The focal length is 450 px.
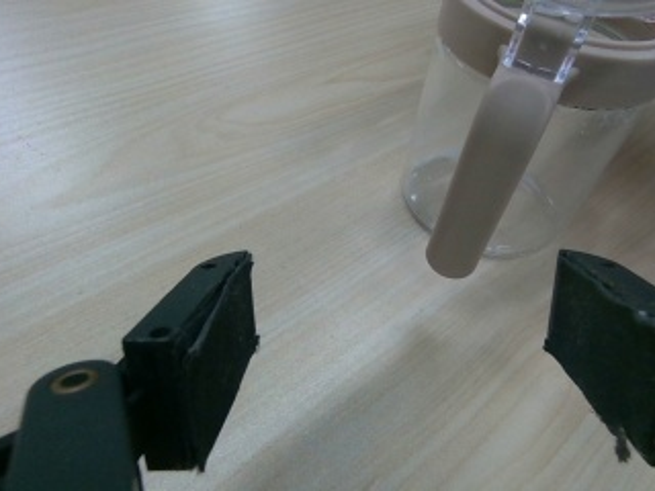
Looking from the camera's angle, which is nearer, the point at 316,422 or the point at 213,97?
the point at 316,422

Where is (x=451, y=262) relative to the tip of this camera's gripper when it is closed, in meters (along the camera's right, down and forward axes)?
(0.021, -0.002, 0.032)

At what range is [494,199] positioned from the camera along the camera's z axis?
0.123m

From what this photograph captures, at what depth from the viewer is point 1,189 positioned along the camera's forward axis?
0.196m

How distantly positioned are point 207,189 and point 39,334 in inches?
3.31

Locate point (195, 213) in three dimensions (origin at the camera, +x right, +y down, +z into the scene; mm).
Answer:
(-55, -13, 194)

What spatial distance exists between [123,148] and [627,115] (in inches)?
8.23

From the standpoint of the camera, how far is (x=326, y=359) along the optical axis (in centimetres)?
15.4

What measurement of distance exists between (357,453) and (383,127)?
0.554 ft

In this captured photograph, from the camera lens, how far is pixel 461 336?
0.161 meters

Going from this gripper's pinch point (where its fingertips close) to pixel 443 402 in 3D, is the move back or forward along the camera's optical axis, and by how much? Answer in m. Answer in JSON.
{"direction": "forward", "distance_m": 0.033}

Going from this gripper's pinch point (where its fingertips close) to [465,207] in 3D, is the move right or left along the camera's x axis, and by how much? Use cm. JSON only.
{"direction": "right", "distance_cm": 2.1}

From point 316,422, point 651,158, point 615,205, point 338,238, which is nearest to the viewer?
point 316,422

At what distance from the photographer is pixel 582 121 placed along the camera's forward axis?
0.430ft

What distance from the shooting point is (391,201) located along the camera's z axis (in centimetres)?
20.6

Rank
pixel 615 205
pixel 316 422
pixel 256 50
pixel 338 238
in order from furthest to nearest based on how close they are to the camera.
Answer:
pixel 256 50, pixel 615 205, pixel 338 238, pixel 316 422

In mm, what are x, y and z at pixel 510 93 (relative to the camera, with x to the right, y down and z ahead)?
(46, -39, 108)

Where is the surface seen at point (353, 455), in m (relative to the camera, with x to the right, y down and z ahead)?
(0.008, 0.063, 0.134)

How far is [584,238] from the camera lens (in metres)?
0.197

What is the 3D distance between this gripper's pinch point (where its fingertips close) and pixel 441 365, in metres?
0.058

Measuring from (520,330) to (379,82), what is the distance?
0.178 m

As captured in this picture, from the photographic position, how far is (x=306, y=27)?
0.313 meters

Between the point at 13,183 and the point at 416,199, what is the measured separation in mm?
171

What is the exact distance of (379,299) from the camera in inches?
6.71

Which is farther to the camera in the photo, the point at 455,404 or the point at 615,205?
the point at 615,205

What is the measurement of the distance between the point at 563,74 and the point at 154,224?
15.8 cm

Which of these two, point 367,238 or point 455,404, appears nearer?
point 455,404
